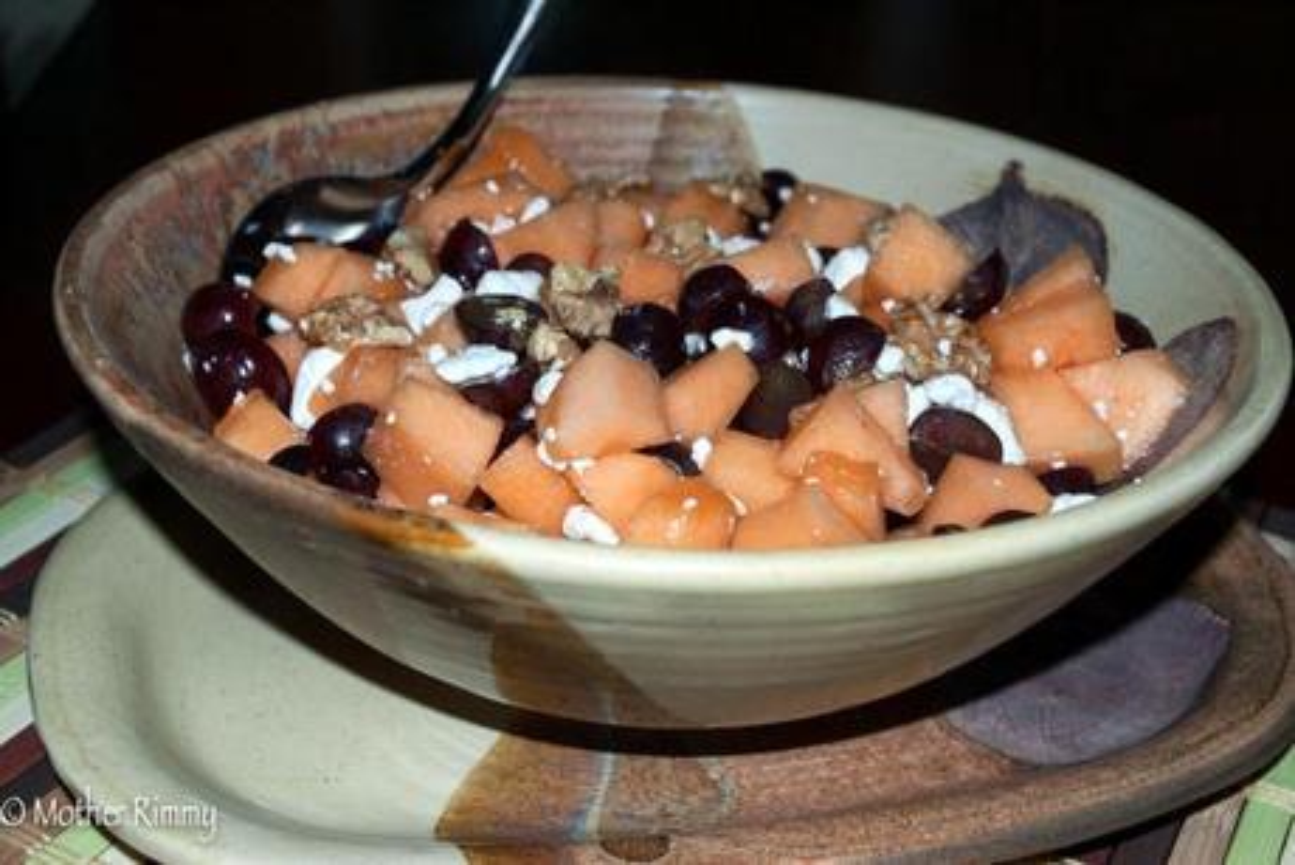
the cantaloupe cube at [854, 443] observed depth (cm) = 53.3
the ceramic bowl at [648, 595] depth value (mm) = 453
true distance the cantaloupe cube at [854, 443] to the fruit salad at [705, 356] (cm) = 5.1
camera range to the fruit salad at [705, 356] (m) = 0.569
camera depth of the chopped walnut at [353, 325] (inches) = 22.7
